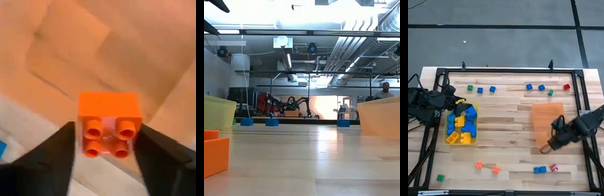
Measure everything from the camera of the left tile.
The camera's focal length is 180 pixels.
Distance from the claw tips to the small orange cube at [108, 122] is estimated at 2.5 cm.
